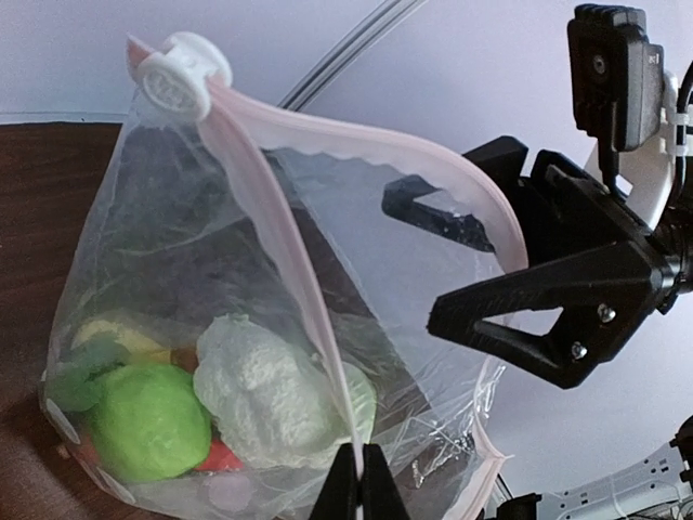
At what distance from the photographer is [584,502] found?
0.31m

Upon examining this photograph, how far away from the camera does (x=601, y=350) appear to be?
0.11 m

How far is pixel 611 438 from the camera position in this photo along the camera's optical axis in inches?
20.01

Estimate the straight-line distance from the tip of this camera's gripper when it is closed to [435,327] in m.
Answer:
0.05

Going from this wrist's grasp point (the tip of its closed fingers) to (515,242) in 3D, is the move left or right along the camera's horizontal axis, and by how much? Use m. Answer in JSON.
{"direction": "right", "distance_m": 0.061}

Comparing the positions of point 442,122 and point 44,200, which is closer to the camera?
point 44,200

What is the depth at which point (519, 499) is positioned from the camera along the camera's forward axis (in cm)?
38.1

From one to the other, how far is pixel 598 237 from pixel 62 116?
0.52 m

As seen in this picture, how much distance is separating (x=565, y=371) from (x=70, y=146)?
1.560 ft

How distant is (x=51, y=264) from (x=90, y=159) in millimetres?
145

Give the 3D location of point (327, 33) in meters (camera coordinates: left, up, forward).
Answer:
(0.046, 0.390, 0.511)

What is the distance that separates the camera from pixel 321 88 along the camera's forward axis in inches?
23.85

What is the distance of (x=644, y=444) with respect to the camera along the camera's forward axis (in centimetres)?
48.0

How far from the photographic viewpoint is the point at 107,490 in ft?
0.61

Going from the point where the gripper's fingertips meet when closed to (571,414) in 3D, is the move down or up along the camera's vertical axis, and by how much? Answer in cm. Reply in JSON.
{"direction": "down", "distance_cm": 20.2}

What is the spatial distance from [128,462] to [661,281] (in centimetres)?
25.8

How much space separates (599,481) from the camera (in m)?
0.32

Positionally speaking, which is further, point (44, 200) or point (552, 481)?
point (552, 481)

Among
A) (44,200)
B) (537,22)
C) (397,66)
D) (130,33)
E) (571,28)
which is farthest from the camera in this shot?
(397,66)

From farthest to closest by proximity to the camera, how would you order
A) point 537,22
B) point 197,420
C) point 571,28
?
point 537,22 → point 197,420 → point 571,28

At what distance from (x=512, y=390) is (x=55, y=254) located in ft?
2.21

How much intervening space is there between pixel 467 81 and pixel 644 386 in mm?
589

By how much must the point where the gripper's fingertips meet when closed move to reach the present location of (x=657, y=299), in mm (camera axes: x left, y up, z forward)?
(-104, 43, 4)

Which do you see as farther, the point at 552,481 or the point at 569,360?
the point at 552,481

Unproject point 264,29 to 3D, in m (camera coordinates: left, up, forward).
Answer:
(0.130, 0.343, 0.431)

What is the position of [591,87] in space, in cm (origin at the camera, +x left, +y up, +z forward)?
(-9.3, 7.3, 11.1)

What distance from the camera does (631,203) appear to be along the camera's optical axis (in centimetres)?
13.3
